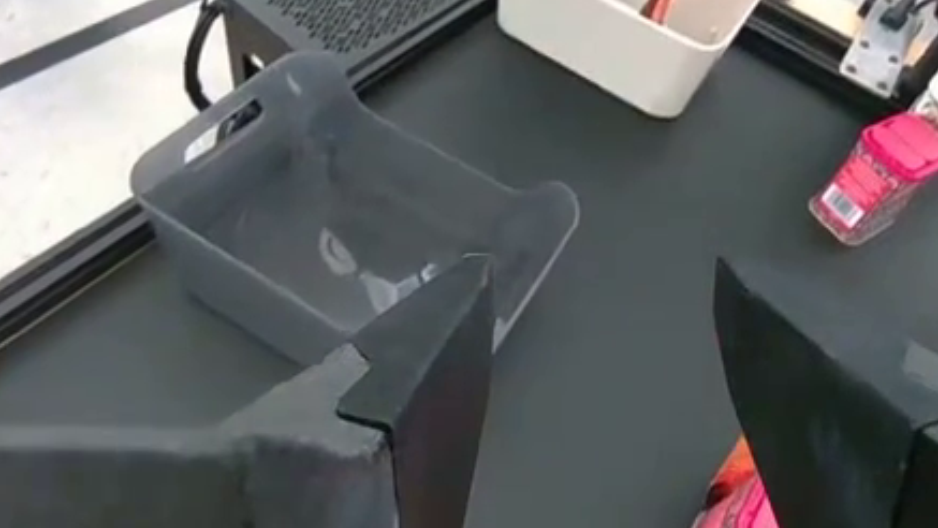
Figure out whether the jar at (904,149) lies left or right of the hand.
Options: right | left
right
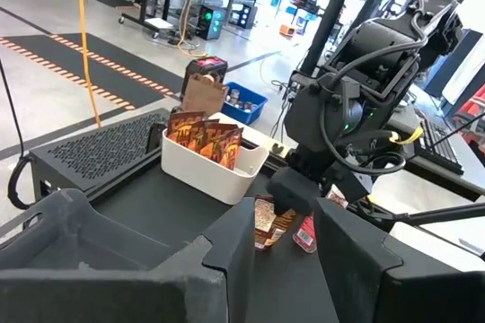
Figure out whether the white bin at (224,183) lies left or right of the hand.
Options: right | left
left
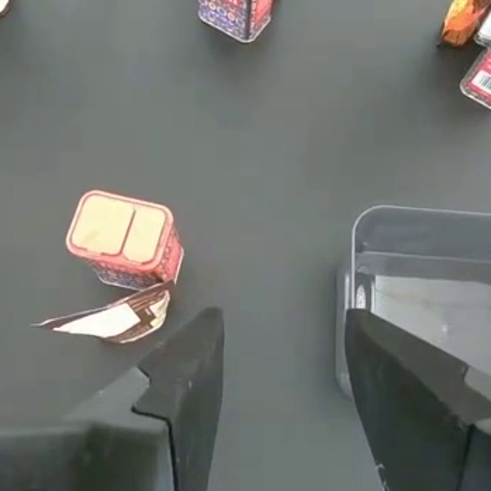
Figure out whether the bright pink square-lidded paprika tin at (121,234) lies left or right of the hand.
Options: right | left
left
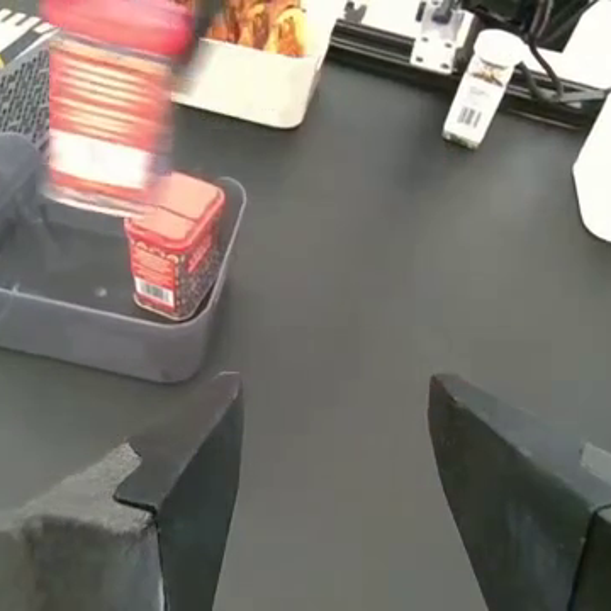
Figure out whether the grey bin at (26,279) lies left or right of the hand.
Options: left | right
left
